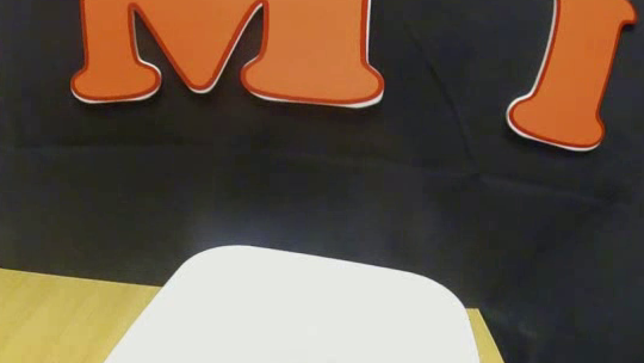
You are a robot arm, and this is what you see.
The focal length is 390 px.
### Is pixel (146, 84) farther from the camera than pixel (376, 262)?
no

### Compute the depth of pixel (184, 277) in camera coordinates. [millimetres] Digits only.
231

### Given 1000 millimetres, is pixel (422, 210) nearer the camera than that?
yes

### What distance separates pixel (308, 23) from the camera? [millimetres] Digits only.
352

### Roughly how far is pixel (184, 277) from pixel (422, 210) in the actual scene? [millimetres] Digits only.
342

